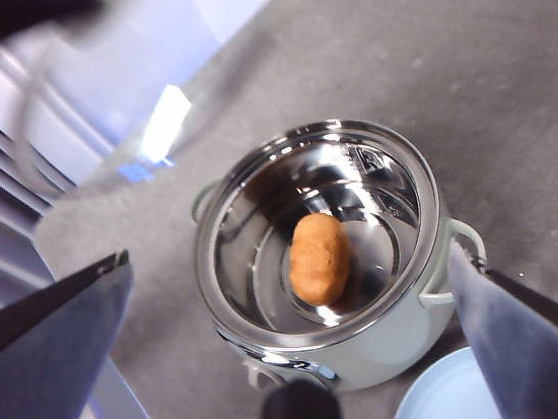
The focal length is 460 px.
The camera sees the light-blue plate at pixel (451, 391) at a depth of 2.1 inches.
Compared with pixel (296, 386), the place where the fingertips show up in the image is higher.
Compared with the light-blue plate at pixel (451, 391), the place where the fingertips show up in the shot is higher.
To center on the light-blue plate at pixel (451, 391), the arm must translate right.
